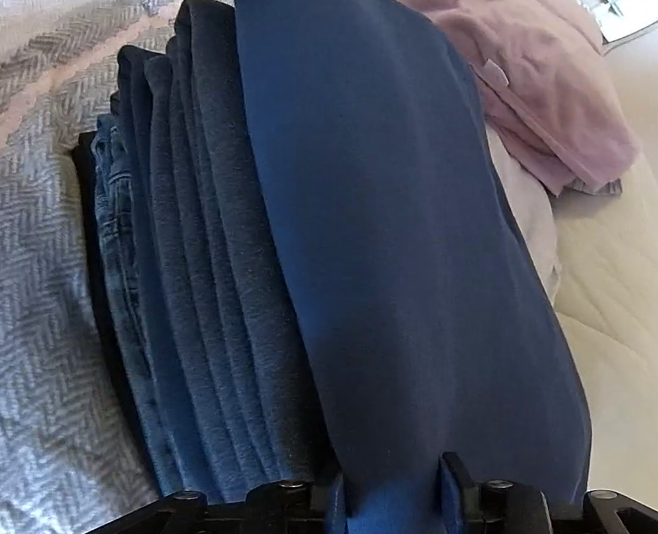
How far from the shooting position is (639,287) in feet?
1.572

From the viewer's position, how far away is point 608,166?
0.561 m

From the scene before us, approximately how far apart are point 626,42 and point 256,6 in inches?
58.05

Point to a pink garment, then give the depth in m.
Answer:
[536,69], 0.549 m

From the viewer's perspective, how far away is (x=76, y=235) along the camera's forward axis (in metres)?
0.321

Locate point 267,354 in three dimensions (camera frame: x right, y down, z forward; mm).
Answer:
(-18, 25, 135)

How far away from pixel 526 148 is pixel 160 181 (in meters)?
0.531

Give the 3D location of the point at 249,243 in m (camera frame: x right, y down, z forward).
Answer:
(-0.025, -0.008, 0.147)

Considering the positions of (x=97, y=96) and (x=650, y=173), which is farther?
(x=650, y=173)

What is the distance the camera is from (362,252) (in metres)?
0.137

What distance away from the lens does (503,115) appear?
0.576 m

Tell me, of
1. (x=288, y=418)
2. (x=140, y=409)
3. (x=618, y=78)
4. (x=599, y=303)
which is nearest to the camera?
(x=288, y=418)

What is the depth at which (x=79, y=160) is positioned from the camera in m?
0.348

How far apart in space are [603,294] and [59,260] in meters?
0.544

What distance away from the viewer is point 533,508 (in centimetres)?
7.7

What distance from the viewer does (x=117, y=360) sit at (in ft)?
0.930

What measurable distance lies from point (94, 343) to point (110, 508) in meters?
0.110

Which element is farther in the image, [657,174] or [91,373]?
[657,174]
